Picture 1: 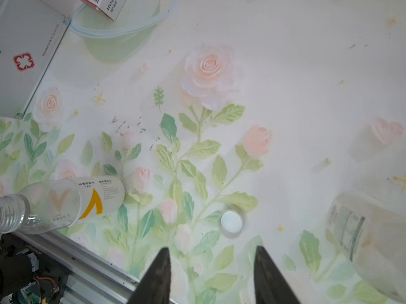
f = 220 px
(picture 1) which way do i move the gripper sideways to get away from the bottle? right
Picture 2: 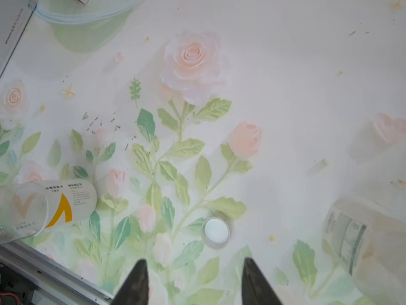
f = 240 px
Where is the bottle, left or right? left
